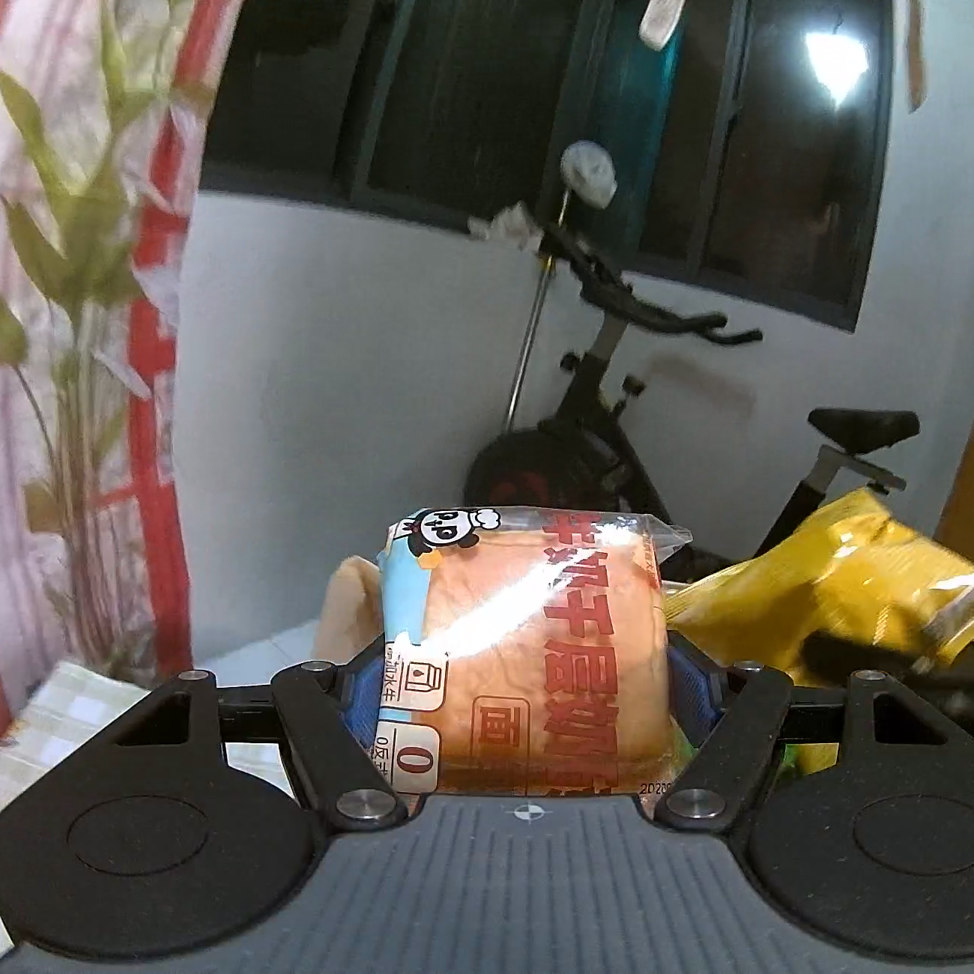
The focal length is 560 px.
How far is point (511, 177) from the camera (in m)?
1.48
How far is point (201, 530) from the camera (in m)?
0.97
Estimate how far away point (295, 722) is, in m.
0.08
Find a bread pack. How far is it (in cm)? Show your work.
Location: (522, 652)
Opposite edges: (387, 647), (666, 657)
Apparent size = sqrt((666 - 387)^2 + (657 - 647)^2) = 279 px
True size: about 6.8 cm
Depth = focal length * true size / apparent size = 560 * 6.8 / 279 = 13.6 cm
